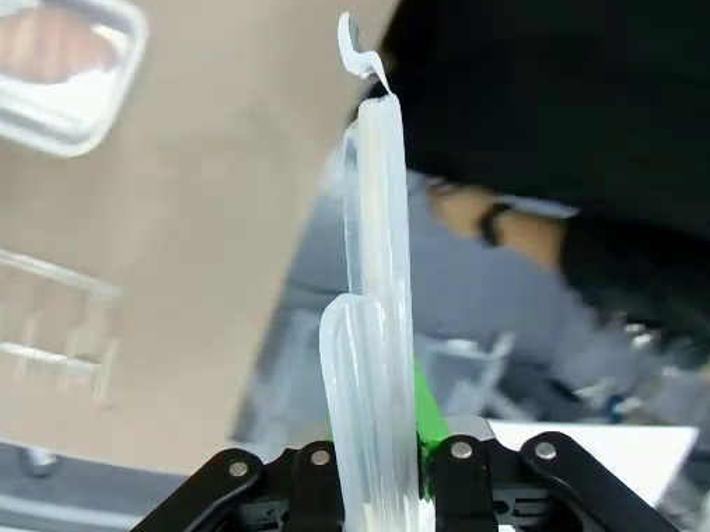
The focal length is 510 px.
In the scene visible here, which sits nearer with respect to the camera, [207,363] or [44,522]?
[207,363]

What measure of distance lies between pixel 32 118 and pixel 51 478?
144.0 centimetres

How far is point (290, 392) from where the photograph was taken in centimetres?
158.0

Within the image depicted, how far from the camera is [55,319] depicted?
1.471 feet

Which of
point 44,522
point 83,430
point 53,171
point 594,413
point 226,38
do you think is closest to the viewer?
point 53,171

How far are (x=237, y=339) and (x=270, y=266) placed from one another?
8.8cm

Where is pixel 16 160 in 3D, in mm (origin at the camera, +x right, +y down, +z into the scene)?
(-316, -99, 394)

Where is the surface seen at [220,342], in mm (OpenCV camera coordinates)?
(-145, 81, 532)

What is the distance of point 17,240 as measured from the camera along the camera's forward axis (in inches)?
16.30

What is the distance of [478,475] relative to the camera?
95 millimetres

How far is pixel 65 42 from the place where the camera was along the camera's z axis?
349 millimetres

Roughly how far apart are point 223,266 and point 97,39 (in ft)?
0.84

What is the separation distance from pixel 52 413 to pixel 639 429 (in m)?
1.15

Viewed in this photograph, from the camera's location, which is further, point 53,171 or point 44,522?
point 44,522

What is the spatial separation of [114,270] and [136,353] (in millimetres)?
92

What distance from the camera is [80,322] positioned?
461 mm

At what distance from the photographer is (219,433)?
1.844 feet

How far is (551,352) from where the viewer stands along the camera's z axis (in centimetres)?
207.1

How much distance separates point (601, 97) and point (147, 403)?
54.8 cm

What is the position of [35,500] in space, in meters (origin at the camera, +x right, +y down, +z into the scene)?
(-1.074, 0.767, 1.335)

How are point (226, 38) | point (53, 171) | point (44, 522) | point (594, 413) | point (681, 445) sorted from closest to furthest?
point (53, 171) < point (226, 38) < point (681, 445) < point (44, 522) < point (594, 413)

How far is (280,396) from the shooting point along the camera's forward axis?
1571 mm

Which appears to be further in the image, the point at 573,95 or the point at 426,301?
the point at 426,301
